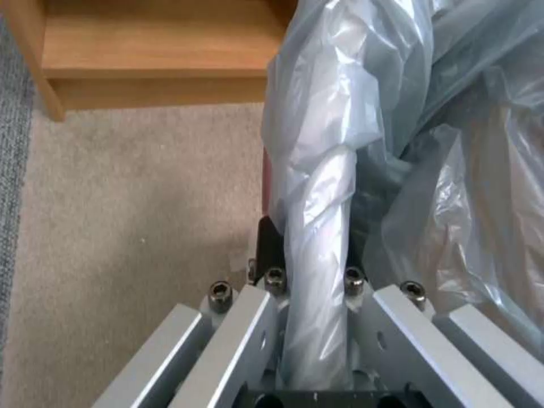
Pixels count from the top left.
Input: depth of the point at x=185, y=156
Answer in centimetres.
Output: 41.9 centimetres
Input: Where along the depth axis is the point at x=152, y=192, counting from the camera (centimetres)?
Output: 38.6 centimetres
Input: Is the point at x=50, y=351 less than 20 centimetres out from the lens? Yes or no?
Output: no
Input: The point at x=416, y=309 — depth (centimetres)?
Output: 8.2 centimetres
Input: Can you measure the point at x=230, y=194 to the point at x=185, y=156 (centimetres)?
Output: 8.1 centimetres
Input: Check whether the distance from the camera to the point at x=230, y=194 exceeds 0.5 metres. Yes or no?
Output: no
